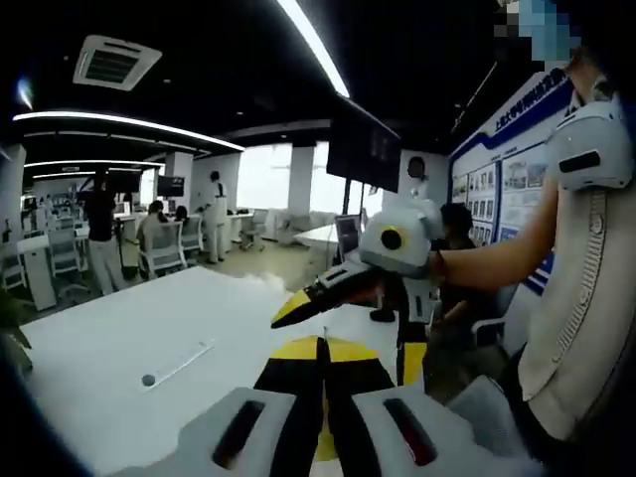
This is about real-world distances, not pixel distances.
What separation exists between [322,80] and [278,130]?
1.985m

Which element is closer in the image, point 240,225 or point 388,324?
point 388,324

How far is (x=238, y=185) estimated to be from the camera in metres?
5.492

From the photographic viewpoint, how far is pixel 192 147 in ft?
16.113

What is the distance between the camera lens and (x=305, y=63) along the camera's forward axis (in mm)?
1922

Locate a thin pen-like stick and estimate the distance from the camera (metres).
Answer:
[176, 367], 0.360 metres

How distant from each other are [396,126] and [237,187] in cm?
440.4

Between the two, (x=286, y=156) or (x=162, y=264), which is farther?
(x=286, y=156)

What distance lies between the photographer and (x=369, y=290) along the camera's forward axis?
0.236 metres

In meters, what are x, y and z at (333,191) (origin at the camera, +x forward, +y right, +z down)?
(4.904, 0.257, -1.119)

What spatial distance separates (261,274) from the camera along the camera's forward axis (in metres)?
3.207

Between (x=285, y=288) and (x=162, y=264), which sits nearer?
(x=162, y=264)

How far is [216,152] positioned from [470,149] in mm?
6554

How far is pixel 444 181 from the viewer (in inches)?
161.04

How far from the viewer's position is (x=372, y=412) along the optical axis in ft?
0.143

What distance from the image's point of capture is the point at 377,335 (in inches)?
24.67

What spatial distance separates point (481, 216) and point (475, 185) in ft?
1.915

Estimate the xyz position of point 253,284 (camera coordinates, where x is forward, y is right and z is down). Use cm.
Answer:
(96.3, -33.1, 22.3)

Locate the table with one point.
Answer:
(120, 338)
